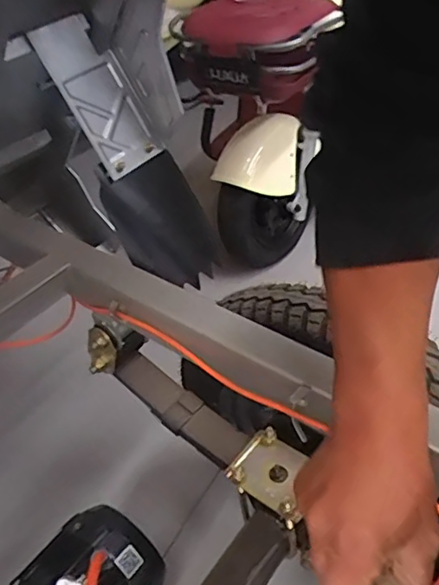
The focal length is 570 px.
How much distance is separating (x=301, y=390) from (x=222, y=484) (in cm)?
61.5

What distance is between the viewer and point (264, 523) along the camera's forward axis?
2.324 ft

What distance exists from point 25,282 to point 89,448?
24.55 inches

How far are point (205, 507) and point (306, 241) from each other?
795mm

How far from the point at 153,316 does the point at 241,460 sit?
0.21 m

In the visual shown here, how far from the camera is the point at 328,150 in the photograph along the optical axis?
14.58 inches

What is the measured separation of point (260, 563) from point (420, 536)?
37.0cm

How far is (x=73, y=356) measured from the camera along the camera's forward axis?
53.73 inches

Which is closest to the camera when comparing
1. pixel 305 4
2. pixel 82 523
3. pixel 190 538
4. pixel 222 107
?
pixel 82 523

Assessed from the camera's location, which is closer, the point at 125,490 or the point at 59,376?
the point at 125,490

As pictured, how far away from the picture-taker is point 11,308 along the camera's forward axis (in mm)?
645

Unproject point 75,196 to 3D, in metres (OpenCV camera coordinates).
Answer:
(-0.288, -0.192, 1.136)

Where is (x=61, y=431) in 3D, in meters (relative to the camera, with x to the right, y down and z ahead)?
(-0.347, 0.304, 1.251)

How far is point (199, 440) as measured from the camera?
720mm

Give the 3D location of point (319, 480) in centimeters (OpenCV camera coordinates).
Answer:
(6.6, 12.3, 37.9)

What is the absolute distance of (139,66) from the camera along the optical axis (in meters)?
0.75

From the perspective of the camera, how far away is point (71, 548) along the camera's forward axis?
2.221 ft

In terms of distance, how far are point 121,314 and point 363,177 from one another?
13.99 inches

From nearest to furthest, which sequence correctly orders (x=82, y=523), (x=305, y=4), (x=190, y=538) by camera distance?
(x=82, y=523)
(x=190, y=538)
(x=305, y=4)

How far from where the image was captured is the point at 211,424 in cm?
72.9

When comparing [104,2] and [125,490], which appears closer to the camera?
[104,2]

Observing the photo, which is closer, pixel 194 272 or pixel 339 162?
pixel 339 162

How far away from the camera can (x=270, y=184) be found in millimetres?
1384
